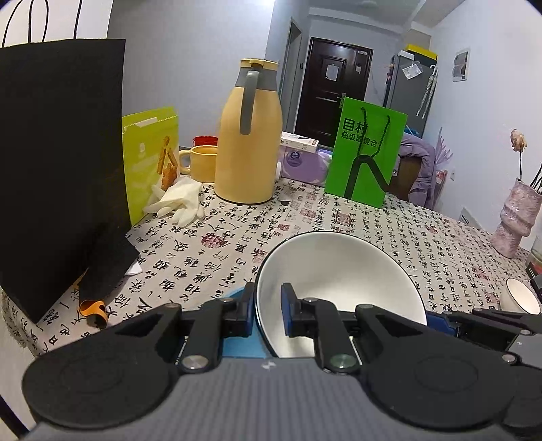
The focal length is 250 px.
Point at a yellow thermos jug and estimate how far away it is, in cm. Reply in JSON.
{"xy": [249, 149], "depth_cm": 50.2}
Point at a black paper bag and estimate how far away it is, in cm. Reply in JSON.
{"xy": [61, 169], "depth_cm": 22.9}
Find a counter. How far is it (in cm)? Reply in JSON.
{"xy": [372, 234], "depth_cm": 53.8}
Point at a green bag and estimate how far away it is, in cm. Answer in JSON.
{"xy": [366, 153], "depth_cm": 62.0}
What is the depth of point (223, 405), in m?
0.044
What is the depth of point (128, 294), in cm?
29.8
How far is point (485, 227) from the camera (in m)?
1.124
